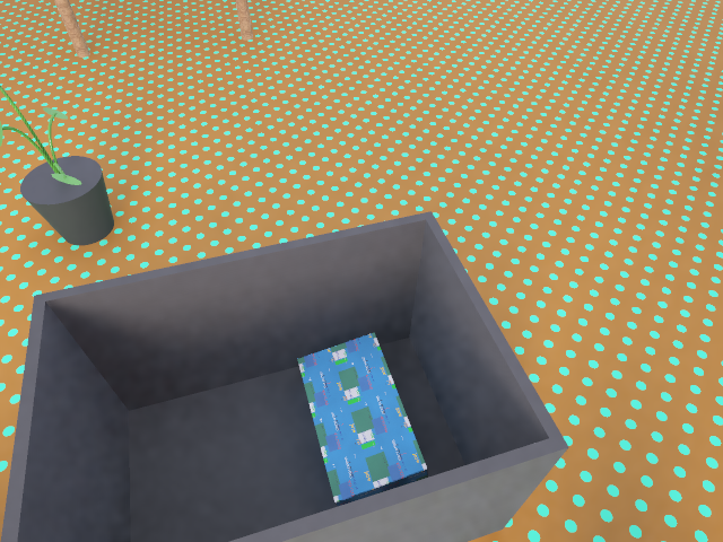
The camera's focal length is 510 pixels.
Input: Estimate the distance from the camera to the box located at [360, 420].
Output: 535 millimetres
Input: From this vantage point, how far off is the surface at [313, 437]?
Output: 594 millimetres
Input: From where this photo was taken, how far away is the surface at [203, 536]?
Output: 524 millimetres
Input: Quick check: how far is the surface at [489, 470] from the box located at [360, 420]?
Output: 201 millimetres
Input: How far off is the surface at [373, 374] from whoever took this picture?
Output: 566 millimetres
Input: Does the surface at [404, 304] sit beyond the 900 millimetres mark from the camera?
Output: no
